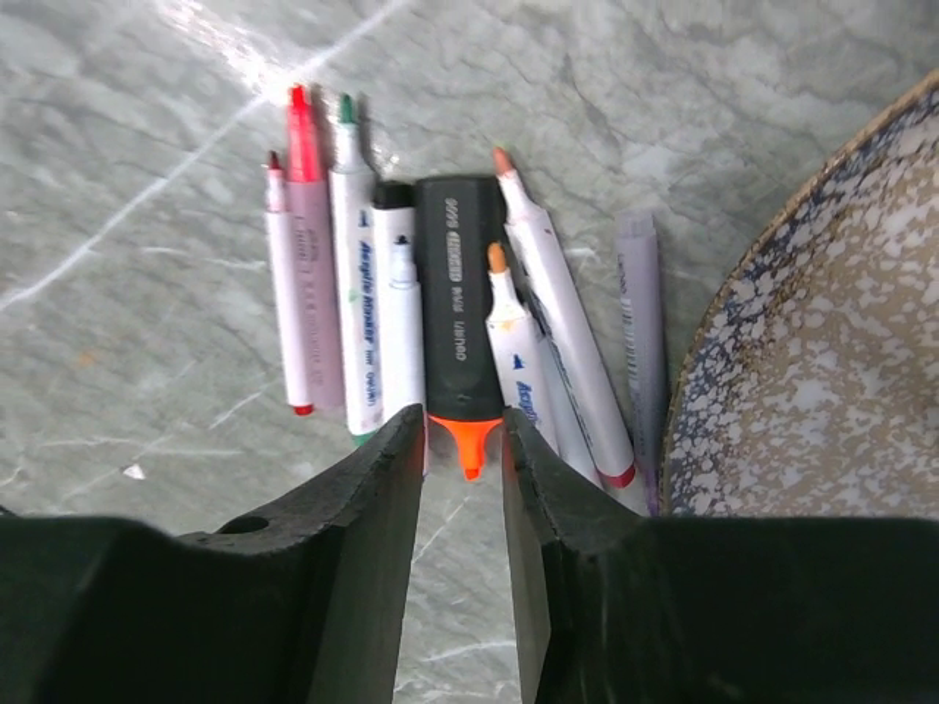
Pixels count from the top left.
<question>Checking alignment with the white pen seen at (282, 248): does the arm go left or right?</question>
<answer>Left.</answer>
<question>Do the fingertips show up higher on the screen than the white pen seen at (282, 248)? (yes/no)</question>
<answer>No.</answer>
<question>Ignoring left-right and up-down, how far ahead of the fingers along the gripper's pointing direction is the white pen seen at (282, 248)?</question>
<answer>Approximately 5.5 centimetres.</answer>
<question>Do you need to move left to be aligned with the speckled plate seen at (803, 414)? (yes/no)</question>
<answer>No.</answer>
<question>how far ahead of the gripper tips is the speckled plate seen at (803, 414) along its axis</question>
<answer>Approximately 1.2 centimetres.</answer>
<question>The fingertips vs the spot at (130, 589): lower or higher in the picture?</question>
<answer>Higher.</answer>
